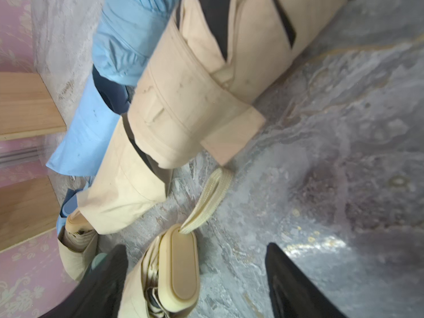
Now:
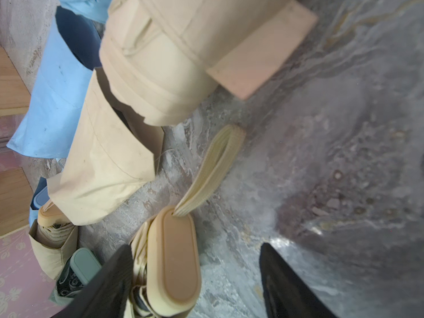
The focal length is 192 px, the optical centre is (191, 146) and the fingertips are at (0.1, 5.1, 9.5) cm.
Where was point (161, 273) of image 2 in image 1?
[169, 277]
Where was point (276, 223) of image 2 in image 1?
[257, 244]
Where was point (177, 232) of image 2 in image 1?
[182, 244]
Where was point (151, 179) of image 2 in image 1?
[162, 201]
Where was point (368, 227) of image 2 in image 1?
[317, 251]
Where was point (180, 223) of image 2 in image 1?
[185, 237]
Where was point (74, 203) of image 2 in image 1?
[100, 216]
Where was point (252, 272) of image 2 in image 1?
[241, 281]
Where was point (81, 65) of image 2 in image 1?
[110, 111]
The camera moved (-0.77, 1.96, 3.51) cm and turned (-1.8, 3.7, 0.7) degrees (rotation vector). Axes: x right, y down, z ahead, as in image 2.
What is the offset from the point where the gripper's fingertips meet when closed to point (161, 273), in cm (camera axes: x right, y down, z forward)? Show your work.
Match in image 1: (169, 277)
Lens distortion: small
With the camera's turn undone = (169, 277) rotated by (1.8, -3.7, -0.7) degrees = (158, 270)
Parallax in x = 158 - 161 = -3 px, too small to triangulate
Estimated depth: about 10.3 cm
Right of the camera: about -1.7 cm
Down from the camera: about 6.4 cm
From the fingertips = (right, down, depth) - fingertips = (-1.7, 6.4, 10.3) - (0.1, 5.1, 9.5) = (-1.8, 1.3, 0.8) cm
Would the fingertips close on that exact spot? maybe
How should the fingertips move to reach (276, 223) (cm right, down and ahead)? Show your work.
Match in image 1: (257, 244)
Lens distortion: small
With the camera's turn undone = (257, 244) rotated by (1.8, -3.7, -0.7) degrees = (244, 234)
Parallax in x = 244 - 276 = -32 px
Pixels from centre = 244 - 191 = 53 px
Depth = (focal length * move right - pixels from centre * move ahead) / parallax = (192 * (-0.77) - 53 * 3.51) / (-32) = (-147.84 - 186.03) / (-32) = -333.87 / (-32) = 10.4 cm
Right of the camera: about 4.6 cm
Down from the camera: about 3.9 cm
From the fingertips = (right, down, depth) - fingertips = (4.6, 3.9, 10.4) - (0.1, 5.1, 9.5) = (4.5, -1.2, 0.9) cm
Would the fingertips close on that exact spot? maybe
